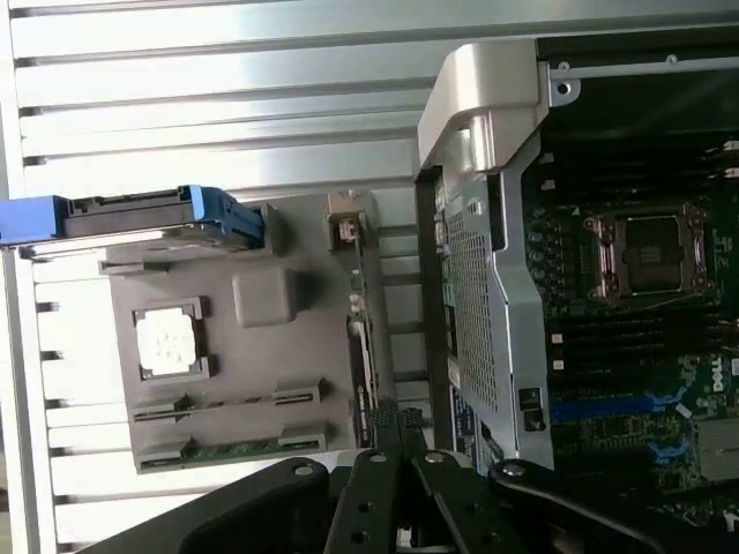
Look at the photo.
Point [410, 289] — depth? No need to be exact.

15 in.

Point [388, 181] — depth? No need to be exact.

14 in.

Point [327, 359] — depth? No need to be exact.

14 in.

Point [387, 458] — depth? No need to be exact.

4 in.

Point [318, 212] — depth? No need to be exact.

14 in.

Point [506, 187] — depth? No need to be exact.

9 in.

